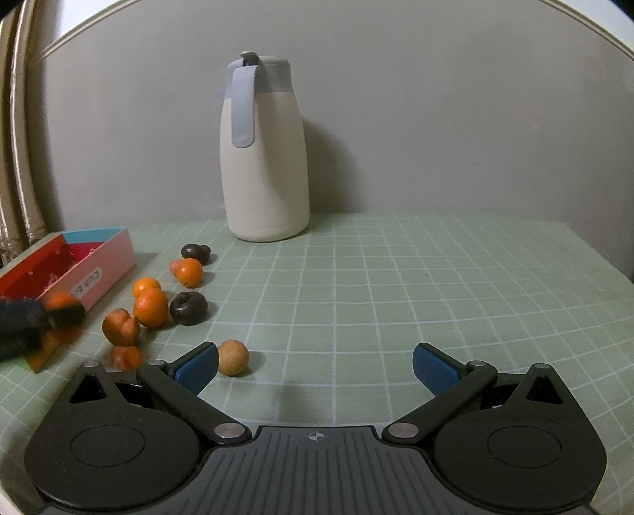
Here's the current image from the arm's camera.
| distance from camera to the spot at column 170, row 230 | 49.6 centimeters |
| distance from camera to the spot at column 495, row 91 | 40.4 centimeters |
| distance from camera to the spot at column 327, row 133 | 48.4 centimeters |
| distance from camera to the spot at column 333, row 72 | 43.0 centimeters |
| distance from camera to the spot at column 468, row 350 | 21.9 centimeters |
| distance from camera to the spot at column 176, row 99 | 46.3 centimeters |
